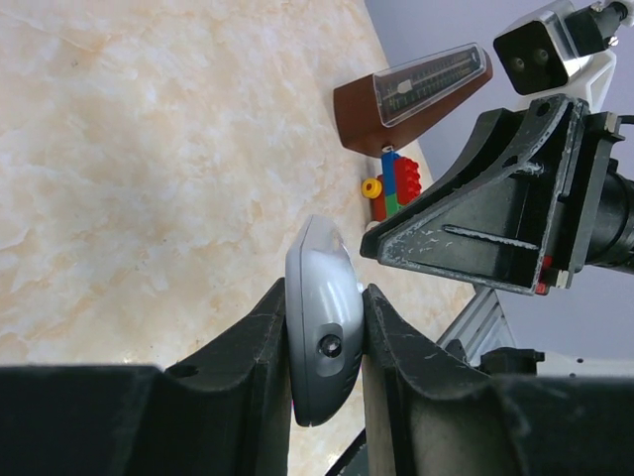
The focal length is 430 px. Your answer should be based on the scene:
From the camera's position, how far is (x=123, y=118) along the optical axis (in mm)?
372

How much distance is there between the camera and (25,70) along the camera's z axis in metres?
0.324

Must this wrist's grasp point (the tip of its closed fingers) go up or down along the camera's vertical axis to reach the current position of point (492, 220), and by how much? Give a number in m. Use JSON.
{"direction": "up", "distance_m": 0.028}

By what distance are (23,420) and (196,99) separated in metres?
0.443

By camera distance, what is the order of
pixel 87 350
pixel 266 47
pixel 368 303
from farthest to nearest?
pixel 266 47, pixel 87 350, pixel 368 303

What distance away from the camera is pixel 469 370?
0.077 m

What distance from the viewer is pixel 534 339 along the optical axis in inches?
32.53

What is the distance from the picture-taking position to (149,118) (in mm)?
390

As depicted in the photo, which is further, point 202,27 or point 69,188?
point 202,27

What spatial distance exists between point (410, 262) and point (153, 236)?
0.244 meters

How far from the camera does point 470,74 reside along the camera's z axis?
1.665 feet

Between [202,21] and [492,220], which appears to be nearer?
[492,220]

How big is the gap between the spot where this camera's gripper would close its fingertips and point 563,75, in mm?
193

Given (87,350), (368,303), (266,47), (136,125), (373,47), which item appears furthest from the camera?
(373,47)

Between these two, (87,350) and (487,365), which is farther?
(487,365)

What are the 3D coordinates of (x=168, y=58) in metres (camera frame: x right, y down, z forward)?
(-0.146, -0.177, 0.422)

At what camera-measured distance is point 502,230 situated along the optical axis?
0.216 meters

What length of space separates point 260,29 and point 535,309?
2.258 ft

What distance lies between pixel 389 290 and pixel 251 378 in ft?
1.768

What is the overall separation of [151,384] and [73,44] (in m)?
0.409

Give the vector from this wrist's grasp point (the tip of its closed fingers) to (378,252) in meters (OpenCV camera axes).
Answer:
(0.026, -0.013, 0.054)

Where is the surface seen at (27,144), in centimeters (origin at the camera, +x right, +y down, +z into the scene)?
(-21.1, -6.8, 31.3)

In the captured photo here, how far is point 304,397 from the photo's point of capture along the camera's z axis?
0.109 m

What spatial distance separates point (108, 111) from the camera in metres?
0.364

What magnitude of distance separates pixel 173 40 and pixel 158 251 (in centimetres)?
22.1

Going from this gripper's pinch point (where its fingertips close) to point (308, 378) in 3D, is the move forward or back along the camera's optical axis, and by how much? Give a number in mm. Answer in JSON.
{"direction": "back", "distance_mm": 43}

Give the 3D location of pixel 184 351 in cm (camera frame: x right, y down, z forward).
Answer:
(-11.1, 9.5, 36.0)
